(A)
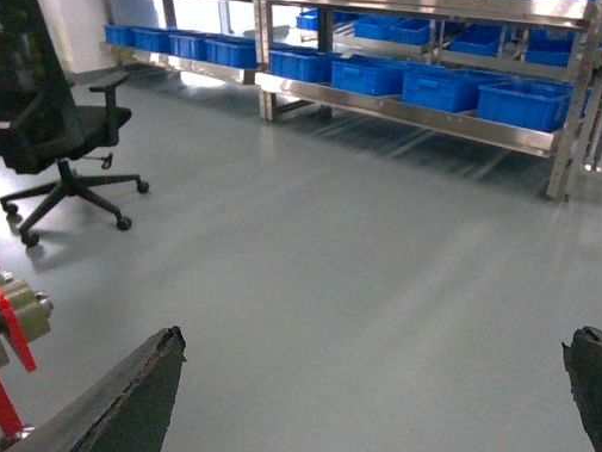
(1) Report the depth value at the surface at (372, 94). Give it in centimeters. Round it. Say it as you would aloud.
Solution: Two hundred sixty-three centimetres
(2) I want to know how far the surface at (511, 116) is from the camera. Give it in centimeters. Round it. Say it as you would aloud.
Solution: Two hundred eighteen centimetres
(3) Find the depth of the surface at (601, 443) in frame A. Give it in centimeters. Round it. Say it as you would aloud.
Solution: Nine centimetres
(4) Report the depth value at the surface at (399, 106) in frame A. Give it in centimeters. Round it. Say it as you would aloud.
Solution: Two hundred fifty-three centimetres
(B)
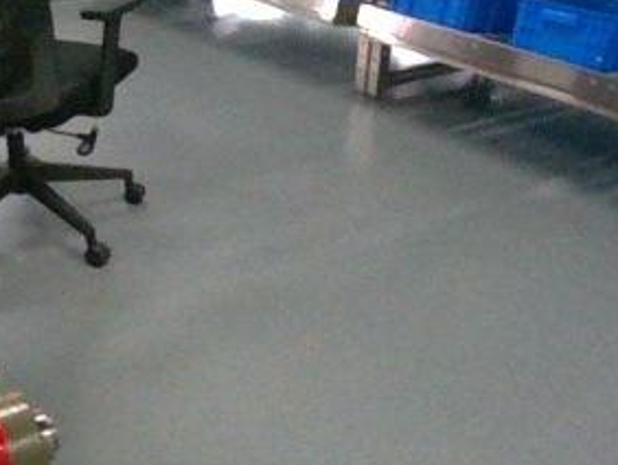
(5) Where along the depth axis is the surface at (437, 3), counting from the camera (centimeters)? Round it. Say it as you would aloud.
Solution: Two hundred ninety-six centimetres
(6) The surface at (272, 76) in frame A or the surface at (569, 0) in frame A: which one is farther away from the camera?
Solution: The surface at (272, 76) in frame A
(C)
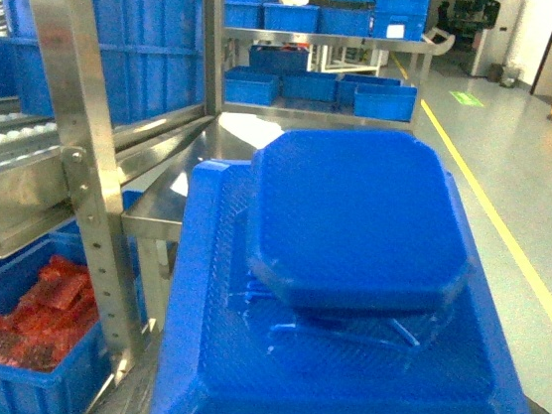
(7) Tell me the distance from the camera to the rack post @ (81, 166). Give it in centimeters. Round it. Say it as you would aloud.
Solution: Fifty-six centimetres
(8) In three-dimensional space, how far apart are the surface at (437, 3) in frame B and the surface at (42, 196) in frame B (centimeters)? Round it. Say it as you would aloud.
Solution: One hundred forty-six centimetres
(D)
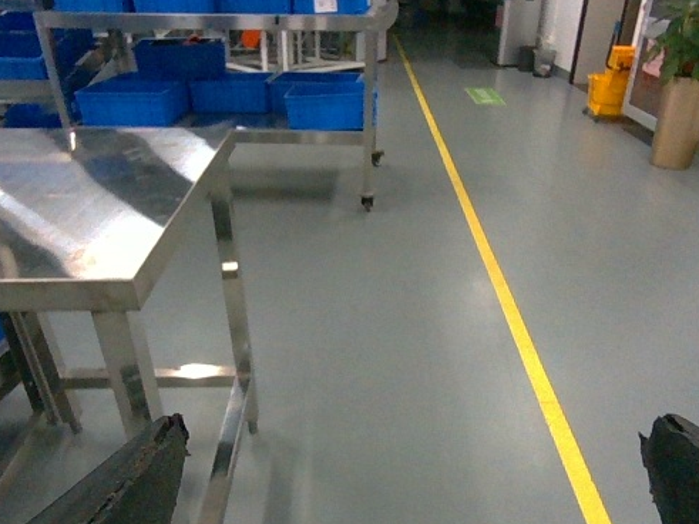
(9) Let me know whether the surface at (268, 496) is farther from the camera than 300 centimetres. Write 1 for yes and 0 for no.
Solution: 0
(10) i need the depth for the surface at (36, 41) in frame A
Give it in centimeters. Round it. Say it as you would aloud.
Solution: One hundred seventy-one centimetres
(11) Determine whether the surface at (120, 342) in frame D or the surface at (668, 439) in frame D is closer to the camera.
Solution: The surface at (668, 439) in frame D
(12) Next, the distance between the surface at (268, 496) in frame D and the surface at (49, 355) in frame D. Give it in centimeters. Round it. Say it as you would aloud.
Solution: Sixty-two centimetres
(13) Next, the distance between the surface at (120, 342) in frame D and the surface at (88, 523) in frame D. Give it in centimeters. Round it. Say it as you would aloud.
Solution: Sixty-one centimetres
